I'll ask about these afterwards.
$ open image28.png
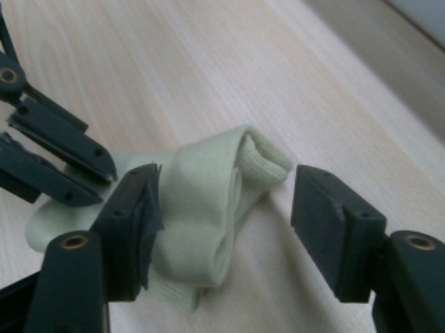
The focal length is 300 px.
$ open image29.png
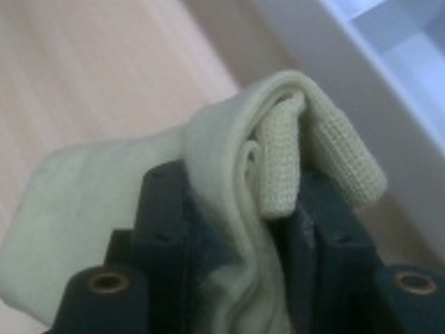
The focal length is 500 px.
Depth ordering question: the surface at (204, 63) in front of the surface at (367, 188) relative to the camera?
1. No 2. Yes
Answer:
1.
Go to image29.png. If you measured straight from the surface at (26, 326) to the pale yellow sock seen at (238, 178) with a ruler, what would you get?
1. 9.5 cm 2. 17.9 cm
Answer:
2.
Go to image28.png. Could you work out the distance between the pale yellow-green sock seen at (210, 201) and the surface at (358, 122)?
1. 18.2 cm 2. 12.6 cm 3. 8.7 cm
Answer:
3.
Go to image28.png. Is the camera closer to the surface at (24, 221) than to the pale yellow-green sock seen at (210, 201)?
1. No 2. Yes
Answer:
1.
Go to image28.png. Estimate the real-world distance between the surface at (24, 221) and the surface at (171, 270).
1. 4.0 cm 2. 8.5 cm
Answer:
2.
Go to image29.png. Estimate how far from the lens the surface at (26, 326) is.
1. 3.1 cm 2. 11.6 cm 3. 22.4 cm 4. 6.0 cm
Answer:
3.
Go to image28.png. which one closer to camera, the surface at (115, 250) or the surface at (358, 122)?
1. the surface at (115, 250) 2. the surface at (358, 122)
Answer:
1.
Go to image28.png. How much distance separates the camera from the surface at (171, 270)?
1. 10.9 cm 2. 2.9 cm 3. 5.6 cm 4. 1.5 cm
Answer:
1.
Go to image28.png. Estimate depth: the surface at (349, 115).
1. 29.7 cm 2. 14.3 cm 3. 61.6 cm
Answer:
2.
